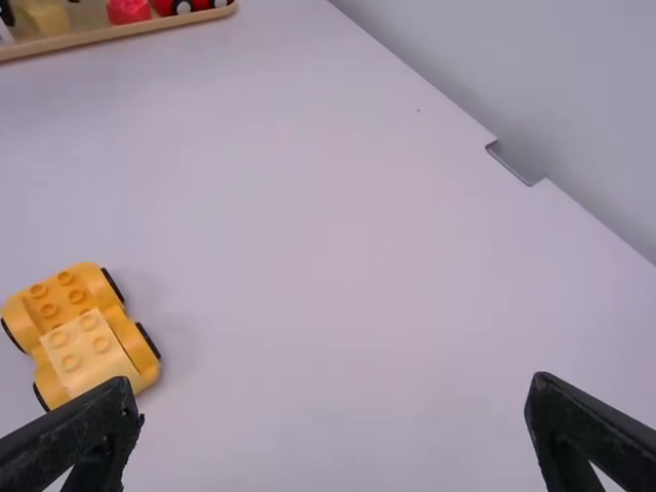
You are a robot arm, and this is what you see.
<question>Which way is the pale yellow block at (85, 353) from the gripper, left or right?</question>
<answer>Left, as far as I can tell.</answer>
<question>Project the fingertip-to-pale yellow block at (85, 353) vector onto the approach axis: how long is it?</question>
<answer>Approximately 9.5 cm.</answer>
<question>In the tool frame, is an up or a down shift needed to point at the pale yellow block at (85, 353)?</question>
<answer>It's down in the gripper's frame.</answer>
